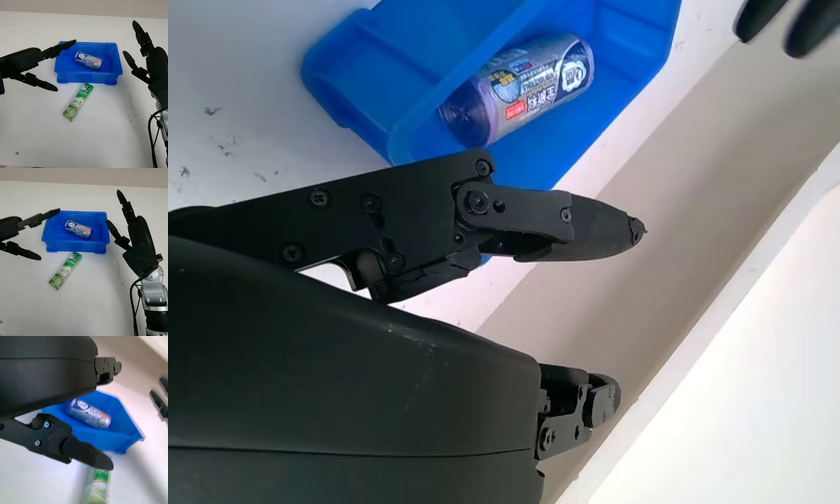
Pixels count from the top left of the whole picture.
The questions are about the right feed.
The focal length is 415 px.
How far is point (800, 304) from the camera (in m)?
0.648
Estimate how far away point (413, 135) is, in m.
0.277
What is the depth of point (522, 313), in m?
0.678
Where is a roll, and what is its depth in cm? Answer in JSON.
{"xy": [519, 83], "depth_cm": 25.4}
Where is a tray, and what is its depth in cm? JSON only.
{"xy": [347, 90], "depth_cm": 18.0}
